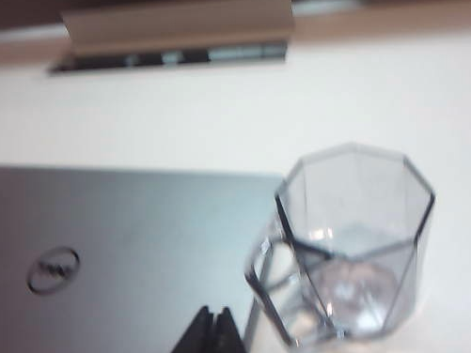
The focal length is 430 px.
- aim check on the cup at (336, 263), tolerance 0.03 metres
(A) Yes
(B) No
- B
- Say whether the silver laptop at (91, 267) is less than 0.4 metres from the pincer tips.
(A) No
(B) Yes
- B
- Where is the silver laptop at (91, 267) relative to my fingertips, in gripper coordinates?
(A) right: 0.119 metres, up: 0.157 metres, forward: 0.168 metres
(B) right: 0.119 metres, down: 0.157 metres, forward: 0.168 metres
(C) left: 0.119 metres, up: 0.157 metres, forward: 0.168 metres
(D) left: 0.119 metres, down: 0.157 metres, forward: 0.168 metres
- D
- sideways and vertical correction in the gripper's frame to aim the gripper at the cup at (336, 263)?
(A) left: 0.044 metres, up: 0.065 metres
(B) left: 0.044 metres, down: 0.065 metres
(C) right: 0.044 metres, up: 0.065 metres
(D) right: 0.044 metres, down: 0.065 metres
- D
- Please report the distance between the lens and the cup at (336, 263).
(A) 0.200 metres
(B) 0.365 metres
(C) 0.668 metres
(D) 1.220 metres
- A
